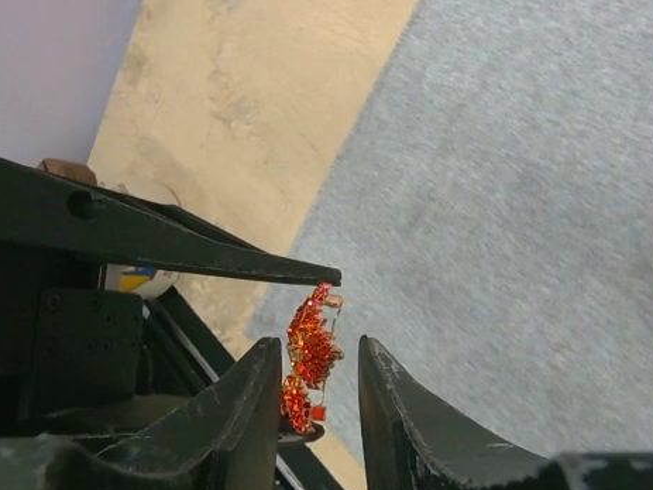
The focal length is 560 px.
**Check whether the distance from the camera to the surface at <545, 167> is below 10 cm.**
no

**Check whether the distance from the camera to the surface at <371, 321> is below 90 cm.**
yes

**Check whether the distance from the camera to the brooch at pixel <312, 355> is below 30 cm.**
yes

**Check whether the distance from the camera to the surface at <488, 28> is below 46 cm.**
yes

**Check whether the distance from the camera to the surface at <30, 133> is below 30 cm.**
no

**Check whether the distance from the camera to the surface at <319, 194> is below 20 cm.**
no

